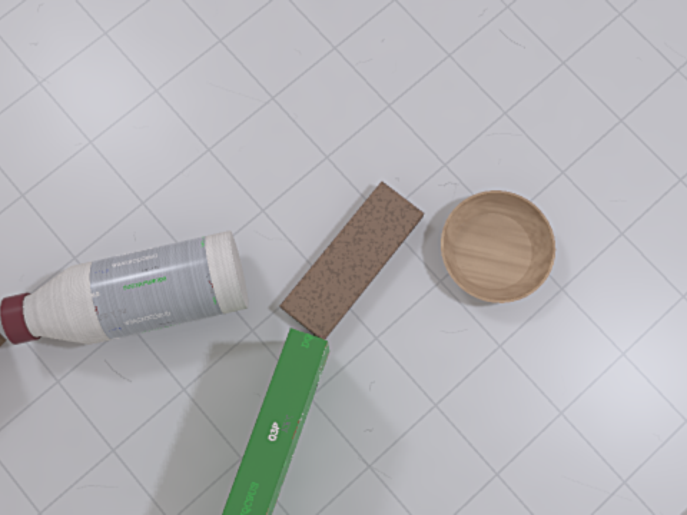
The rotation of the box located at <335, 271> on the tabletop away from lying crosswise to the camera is 51 deg.
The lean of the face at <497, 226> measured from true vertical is 90 deg.
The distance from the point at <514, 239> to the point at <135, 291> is 244 millimeters.
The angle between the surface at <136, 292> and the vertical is 78 deg.
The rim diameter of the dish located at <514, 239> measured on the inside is 70 millimeters.
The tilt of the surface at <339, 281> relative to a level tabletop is 0 deg.
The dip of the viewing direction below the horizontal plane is 79 deg.
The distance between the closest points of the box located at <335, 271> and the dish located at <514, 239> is 15 millimeters.
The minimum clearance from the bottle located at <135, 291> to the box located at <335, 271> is 19 millimeters.
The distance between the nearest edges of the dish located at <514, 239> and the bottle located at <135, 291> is 127 millimeters.
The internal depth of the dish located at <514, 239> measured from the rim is 16 millimeters.
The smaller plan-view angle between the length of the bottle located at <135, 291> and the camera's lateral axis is 13 deg.
